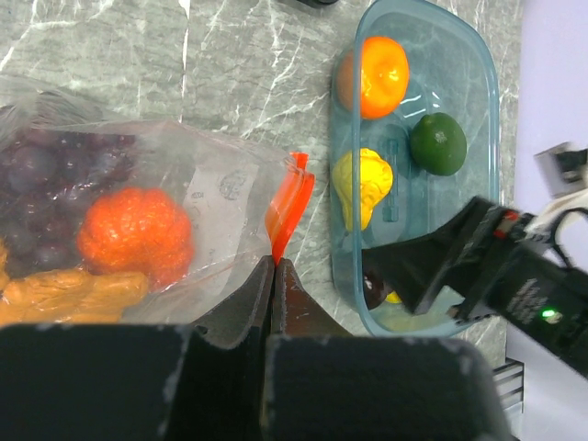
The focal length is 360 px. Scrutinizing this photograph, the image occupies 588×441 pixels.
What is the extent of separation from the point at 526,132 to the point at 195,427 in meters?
0.80

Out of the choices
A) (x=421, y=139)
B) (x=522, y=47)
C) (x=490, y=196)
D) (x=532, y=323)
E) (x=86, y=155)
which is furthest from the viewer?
(x=522, y=47)

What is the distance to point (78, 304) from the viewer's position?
22.5 cm

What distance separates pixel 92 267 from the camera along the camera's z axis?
0.23m

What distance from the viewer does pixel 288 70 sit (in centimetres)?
37.7

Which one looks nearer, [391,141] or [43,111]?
[43,111]

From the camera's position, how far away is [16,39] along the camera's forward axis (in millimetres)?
253

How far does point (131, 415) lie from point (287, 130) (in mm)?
367

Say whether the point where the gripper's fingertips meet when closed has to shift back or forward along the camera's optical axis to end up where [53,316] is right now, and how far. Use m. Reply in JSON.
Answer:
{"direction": "forward", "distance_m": 0.070}

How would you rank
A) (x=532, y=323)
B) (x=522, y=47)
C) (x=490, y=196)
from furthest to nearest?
(x=522, y=47)
(x=490, y=196)
(x=532, y=323)

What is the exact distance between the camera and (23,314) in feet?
0.69

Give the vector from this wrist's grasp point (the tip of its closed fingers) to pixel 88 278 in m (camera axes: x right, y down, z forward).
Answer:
(-0.122, 0.017, 0.074)

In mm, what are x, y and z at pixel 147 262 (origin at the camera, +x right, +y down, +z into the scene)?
(-101, 27, 249)

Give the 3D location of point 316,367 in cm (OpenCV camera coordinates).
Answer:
(0.2, 1.3, 3.1)

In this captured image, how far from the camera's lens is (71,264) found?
0.742 feet

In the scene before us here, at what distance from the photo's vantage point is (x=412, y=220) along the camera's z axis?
49.0 centimetres

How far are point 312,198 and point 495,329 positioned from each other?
0.45 meters

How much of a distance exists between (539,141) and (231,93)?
0.60 metres

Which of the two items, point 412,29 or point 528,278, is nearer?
point 528,278

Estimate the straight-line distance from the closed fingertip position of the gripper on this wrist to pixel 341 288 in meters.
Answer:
0.24

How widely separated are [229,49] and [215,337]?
0.33 m

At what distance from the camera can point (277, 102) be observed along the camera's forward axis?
1.218ft

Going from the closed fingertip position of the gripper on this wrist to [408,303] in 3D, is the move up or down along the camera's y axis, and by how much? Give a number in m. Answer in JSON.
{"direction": "down", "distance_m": 0.047}

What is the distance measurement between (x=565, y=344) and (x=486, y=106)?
1.522 ft

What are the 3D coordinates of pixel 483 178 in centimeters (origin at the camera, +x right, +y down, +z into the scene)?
(31.3, -7.2, 58.6)

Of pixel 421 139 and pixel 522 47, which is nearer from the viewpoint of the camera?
pixel 421 139

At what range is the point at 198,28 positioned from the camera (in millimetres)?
324
